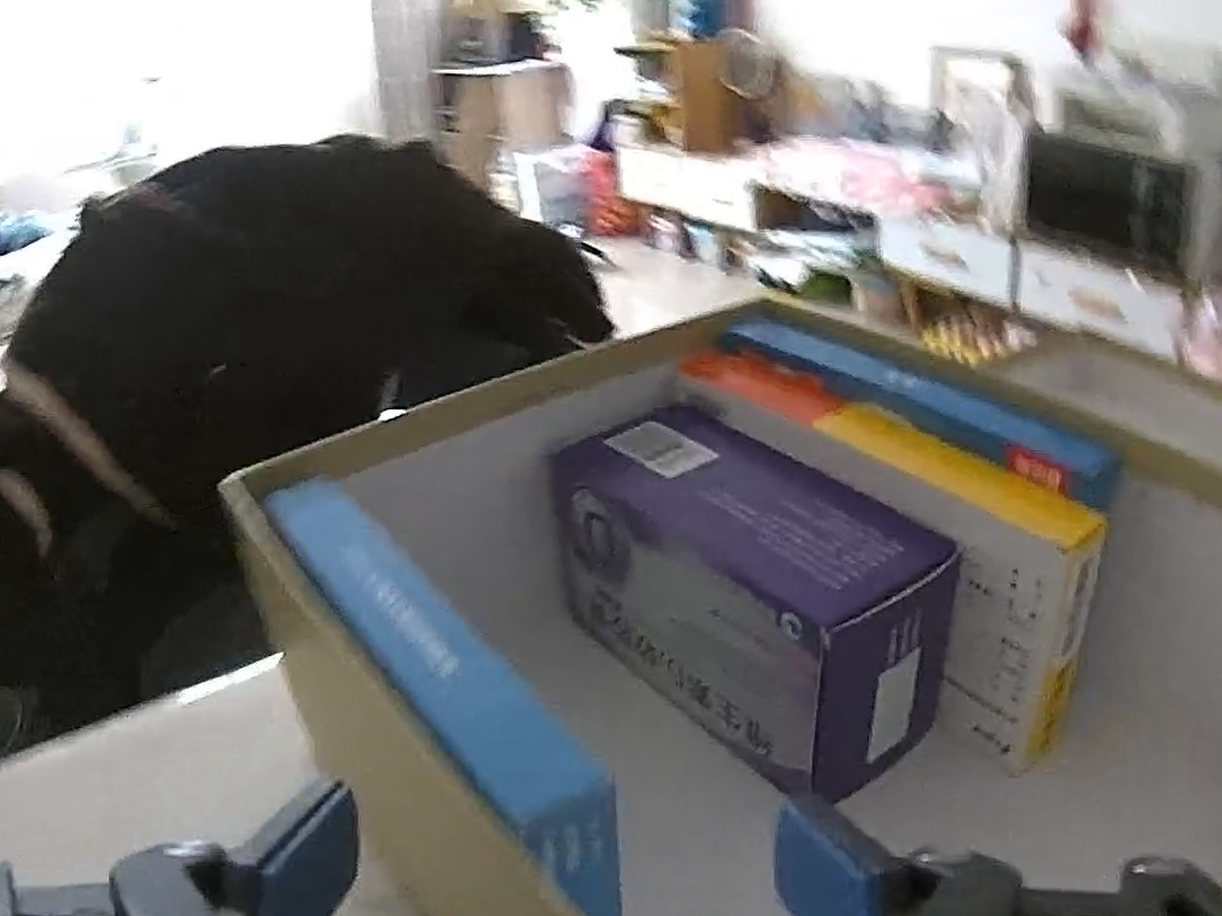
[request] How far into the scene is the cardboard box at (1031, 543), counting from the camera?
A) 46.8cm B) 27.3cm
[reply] B) 27.3cm
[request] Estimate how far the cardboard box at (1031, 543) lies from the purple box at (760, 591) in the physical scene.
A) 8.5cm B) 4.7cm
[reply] A) 8.5cm
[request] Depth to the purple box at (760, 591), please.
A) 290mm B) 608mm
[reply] A) 290mm
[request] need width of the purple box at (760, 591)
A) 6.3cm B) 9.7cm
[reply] B) 9.7cm
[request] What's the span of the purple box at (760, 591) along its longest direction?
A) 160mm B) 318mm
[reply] A) 160mm
